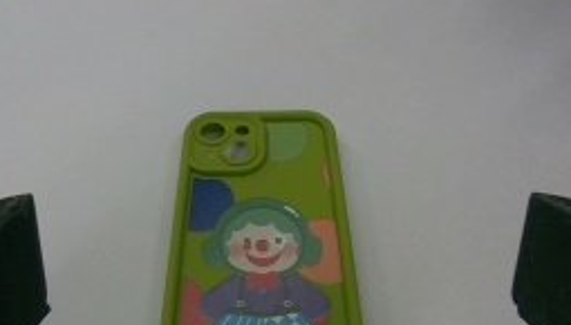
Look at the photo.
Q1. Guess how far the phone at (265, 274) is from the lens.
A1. It's about 195 mm away.

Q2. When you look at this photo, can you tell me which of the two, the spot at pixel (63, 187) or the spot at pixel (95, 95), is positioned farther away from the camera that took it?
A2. Farther: the spot at pixel (95, 95)

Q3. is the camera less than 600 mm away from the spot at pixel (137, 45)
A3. Yep

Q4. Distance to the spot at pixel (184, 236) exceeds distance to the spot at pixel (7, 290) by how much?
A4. Close to 135 mm.

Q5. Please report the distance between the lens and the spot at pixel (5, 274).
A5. Its depth is about 70 mm.

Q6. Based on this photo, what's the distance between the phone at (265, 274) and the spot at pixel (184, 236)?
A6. Around 39 mm.

